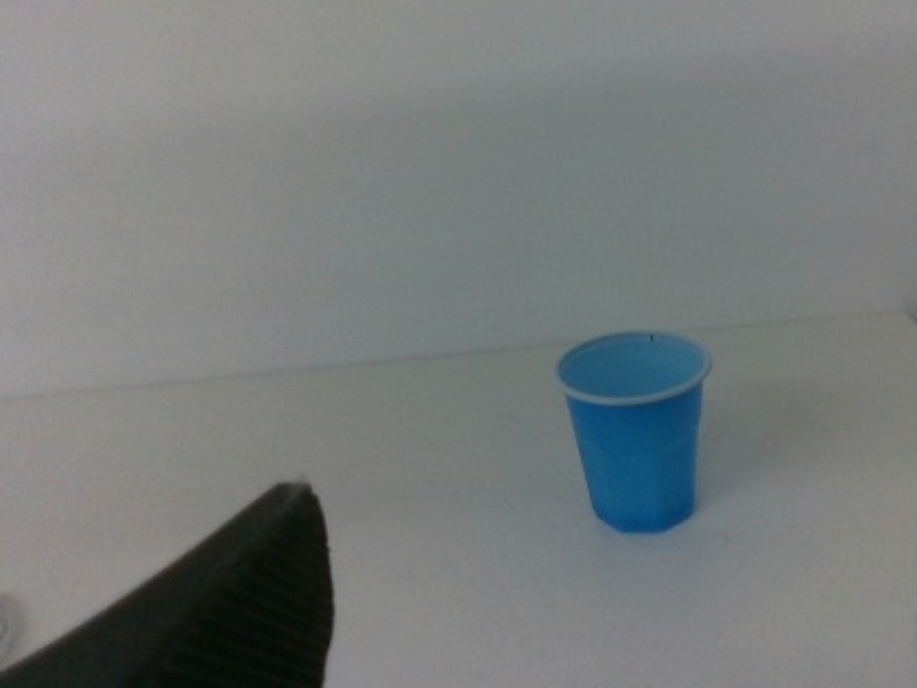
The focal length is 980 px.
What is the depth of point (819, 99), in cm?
61.3
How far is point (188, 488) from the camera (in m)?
0.547
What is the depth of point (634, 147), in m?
0.622
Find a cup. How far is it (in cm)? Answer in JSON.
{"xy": [632, 374], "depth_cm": 47.3}
